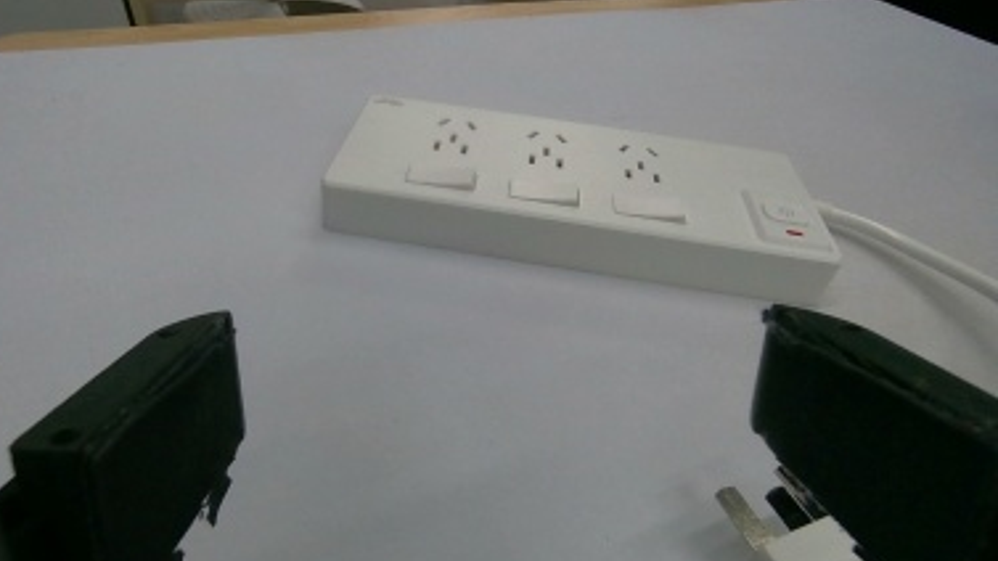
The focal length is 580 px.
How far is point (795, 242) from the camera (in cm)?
23.1
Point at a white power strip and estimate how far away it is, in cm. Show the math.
Pixel: (591, 199)
Opposite edges: (338, 157), (829, 235)
Size in the image = sqrt((829 - 338)^2 + (235 - 157)^2) = 497 px
True size ≈ 21.0 cm
Distance from the camera = focal length * true size / size in the image = 580 * 21.0 / 497 = 24.5 cm
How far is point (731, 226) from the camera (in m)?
0.24
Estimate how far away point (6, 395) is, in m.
0.18
